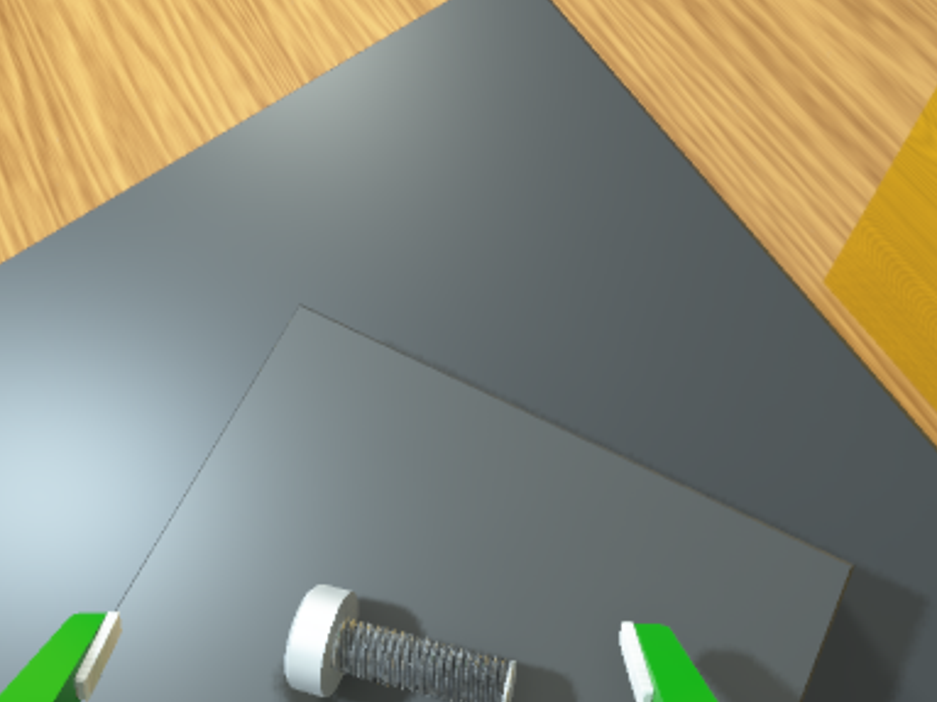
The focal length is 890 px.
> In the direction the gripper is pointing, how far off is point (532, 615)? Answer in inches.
0.8
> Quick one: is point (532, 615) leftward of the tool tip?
No.
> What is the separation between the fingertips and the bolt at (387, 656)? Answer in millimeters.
15
